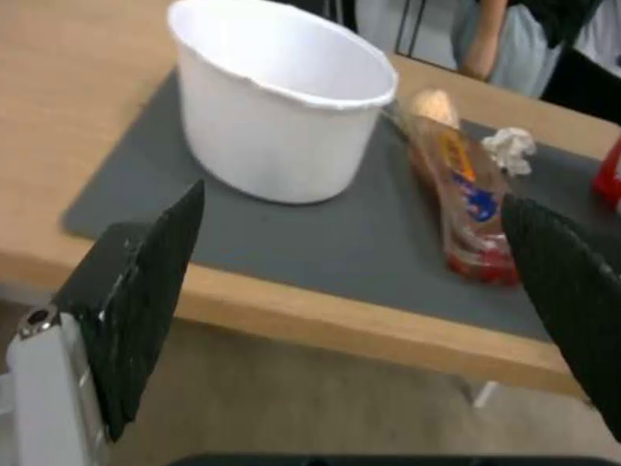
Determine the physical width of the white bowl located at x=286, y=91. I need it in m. 0.176 m wide.
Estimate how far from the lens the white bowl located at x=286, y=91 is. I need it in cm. Approximately 29.4 cm.
